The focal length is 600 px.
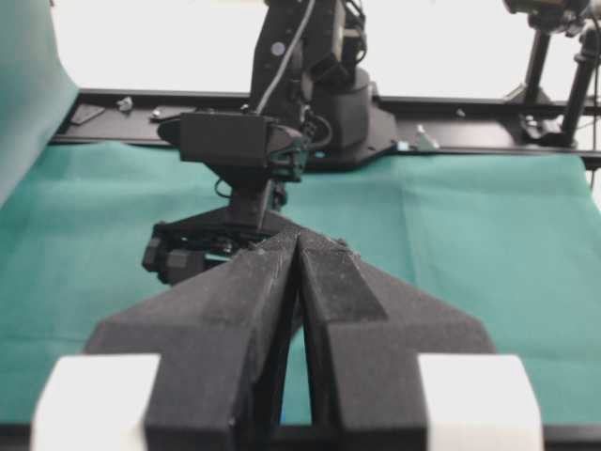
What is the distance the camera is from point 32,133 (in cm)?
69.1

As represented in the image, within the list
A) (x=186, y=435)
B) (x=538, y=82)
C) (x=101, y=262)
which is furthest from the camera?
(x=538, y=82)

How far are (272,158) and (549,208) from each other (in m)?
0.399

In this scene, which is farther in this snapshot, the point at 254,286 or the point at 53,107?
the point at 53,107

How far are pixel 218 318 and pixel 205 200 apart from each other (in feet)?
1.982

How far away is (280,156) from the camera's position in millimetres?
401

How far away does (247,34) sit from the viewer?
0.966 metres

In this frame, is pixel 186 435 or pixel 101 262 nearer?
pixel 186 435

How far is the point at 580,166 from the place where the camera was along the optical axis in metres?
0.711

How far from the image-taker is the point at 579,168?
70.9 centimetres

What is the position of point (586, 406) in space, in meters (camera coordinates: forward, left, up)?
(0.463, -0.232, -0.144)

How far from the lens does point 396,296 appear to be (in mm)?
72

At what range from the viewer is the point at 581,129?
2.689ft

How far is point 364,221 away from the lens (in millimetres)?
640

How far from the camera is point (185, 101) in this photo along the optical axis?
0.841 metres

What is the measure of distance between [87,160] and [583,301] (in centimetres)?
55.9

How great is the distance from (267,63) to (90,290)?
25.9 cm

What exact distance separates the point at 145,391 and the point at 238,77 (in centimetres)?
83.6

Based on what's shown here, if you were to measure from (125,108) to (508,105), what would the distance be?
0.538 metres

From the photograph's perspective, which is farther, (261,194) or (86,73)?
(86,73)

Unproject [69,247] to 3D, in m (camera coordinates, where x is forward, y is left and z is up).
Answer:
(0.589, 0.217, -0.026)

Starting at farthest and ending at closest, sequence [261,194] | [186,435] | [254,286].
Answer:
[261,194] > [254,286] > [186,435]

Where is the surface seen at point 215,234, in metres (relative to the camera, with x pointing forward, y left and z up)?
(0.421, 0.052, -0.009)
